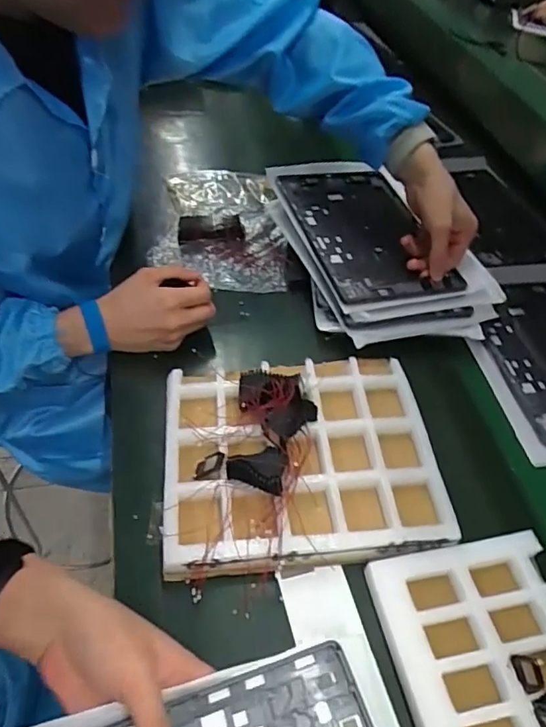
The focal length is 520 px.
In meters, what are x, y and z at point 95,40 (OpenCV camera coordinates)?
(-0.149, -0.271, 0.441)

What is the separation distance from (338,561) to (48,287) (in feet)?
1.280

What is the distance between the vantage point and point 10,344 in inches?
21.32

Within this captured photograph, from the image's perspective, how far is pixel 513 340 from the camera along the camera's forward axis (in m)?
0.660

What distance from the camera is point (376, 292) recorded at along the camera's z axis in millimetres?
614

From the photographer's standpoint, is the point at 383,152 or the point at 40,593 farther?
the point at 383,152

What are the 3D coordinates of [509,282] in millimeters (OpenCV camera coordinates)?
(339, -116, 759)

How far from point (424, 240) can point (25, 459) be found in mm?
643

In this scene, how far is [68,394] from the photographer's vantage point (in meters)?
0.686

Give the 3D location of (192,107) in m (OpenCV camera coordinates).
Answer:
(-0.157, -0.499, 1.026)

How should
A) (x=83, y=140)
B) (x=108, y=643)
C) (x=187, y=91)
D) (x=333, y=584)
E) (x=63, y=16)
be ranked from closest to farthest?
1. (x=108, y=643)
2. (x=63, y=16)
3. (x=333, y=584)
4. (x=83, y=140)
5. (x=187, y=91)

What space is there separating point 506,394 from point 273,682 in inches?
16.19

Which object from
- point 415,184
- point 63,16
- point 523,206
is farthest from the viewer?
point 523,206

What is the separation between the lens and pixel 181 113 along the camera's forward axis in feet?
3.257

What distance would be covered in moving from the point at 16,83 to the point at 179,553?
0.403 metres

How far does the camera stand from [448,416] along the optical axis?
2.147 ft

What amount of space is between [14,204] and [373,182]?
49.7 cm

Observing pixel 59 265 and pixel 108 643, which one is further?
pixel 59 265

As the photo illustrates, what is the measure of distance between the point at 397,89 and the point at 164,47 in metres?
0.262

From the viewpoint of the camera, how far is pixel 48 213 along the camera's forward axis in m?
0.493

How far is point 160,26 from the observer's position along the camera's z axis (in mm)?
528

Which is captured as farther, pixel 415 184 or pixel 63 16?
pixel 415 184

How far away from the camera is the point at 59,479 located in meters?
0.802
